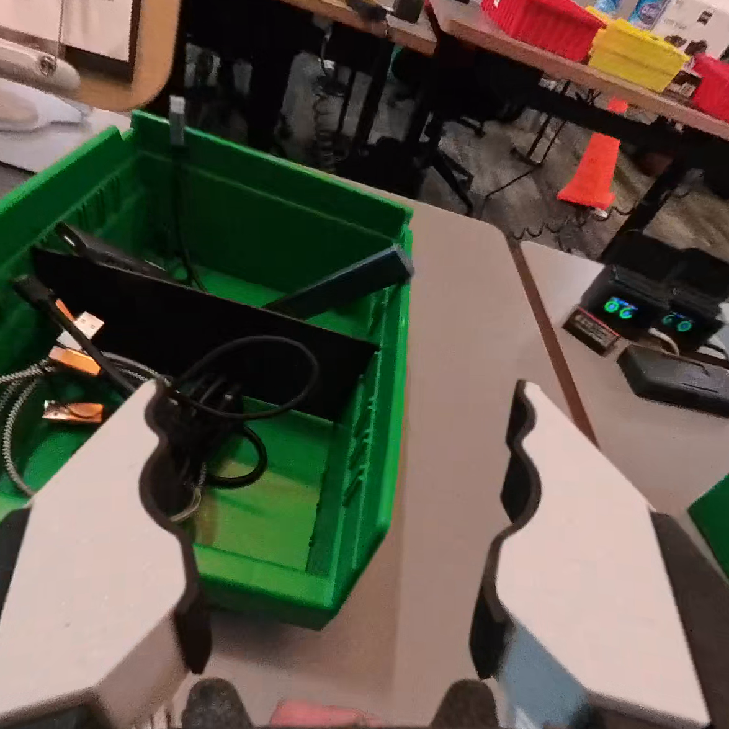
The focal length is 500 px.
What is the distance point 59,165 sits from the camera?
0.290 meters

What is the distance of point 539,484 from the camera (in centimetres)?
9.1

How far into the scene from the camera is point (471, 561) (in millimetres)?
303

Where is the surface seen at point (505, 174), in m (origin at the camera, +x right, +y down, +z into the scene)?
(0.853, -1.109, 3.249)

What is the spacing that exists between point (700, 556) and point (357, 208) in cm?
35.2

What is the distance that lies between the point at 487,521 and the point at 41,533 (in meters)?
0.300

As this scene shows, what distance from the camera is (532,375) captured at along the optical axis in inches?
18.68

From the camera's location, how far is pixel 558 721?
61 mm

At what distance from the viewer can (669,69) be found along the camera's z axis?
1662mm

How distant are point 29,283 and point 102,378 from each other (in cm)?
5.7

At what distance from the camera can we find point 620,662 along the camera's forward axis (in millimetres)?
61

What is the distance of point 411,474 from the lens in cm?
34.0

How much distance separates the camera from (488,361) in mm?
467

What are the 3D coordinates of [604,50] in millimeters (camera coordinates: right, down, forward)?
(701, -896, 1629)

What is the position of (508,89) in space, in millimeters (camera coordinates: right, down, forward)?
(437, -816, 1670)
